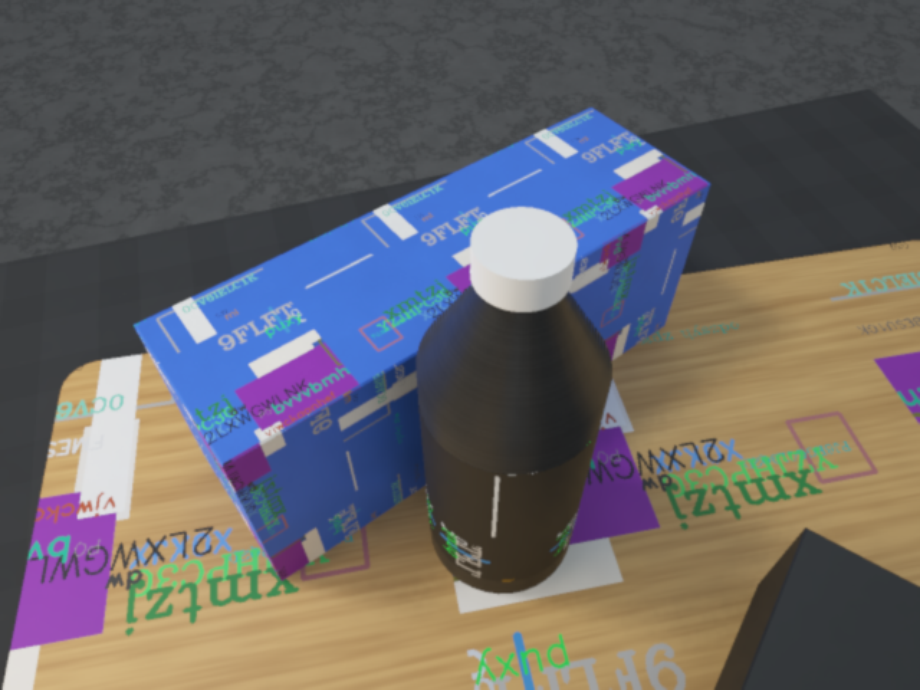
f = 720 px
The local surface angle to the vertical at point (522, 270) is 90°.
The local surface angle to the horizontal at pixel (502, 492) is 90°.
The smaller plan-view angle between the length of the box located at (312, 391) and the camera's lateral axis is 37°.
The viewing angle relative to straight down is 39°.
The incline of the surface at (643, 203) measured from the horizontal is 0°.
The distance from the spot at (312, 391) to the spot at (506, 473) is 7.9 cm.
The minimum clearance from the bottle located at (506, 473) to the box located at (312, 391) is 0.5 cm.
